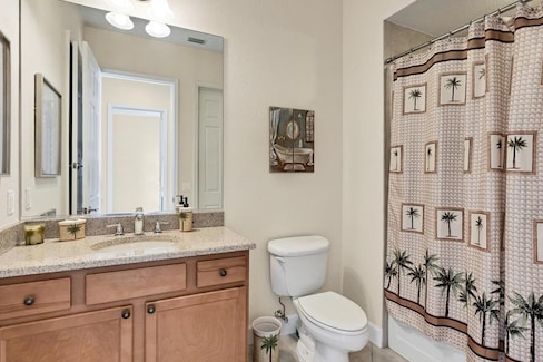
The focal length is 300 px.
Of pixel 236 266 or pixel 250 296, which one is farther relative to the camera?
pixel 250 296

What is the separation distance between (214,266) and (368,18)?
199 centimetres

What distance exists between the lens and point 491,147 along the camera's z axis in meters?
1.41

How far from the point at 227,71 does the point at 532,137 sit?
167cm

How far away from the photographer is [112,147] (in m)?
1.77

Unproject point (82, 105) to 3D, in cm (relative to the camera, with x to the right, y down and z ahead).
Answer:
(-109, -44, 172)

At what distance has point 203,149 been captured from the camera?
6.45 feet

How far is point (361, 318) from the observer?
170cm

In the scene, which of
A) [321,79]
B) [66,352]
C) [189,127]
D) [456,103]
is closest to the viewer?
[66,352]

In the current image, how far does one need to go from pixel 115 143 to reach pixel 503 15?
2202 millimetres

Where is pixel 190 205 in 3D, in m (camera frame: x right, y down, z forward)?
(-0.52, 0.16, 1.94)

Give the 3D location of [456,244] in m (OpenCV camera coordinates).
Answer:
(1.01, 0.34, 1.64)

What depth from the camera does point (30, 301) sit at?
3.77 ft

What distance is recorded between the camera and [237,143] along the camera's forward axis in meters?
2.03

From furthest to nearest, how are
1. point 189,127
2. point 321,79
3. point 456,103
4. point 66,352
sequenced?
point 321,79 → point 189,127 → point 456,103 → point 66,352

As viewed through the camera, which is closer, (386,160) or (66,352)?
(66,352)

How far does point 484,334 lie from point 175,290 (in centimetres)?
146

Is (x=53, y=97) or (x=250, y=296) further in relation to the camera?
(x=250, y=296)

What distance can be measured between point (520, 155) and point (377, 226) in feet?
3.16

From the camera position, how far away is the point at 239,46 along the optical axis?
6.61 ft

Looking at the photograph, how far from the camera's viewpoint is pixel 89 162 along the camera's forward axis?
1.72 m

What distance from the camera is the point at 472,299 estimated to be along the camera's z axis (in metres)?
1.52

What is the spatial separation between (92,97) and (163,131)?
0.42 m
